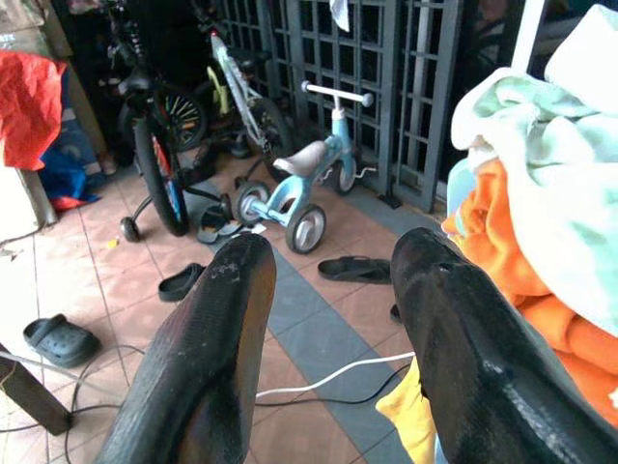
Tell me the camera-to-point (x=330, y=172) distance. approximately 1.57 m
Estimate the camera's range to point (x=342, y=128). approximately 1.43 m
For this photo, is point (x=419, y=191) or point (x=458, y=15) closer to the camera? point (x=458, y=15)
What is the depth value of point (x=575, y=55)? approximately 0.26 m
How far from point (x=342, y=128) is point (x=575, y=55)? approximately 1.21 m
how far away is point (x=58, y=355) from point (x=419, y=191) approximately 1.23 m
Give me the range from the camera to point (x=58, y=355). approximately 1.05 m
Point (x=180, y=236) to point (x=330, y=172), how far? approximately 0.62 m
